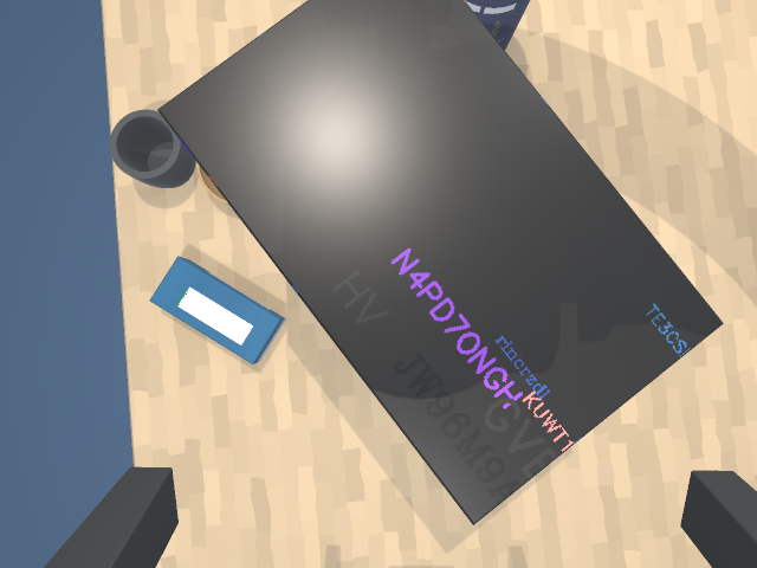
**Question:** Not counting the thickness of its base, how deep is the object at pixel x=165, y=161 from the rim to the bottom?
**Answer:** Roughly 4.3 centimeters

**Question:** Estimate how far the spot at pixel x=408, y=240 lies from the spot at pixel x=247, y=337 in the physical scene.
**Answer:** Roughly 24.8 centimeters

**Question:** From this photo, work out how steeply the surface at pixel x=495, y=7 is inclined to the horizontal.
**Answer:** Roughly 90 degrees

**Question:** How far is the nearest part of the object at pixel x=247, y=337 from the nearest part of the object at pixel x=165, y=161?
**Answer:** Roughly 5.4 centimeters

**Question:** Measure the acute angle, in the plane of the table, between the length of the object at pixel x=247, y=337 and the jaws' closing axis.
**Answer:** Roughly 31 degrees

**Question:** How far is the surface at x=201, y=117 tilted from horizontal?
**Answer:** Roughly 0 degrees

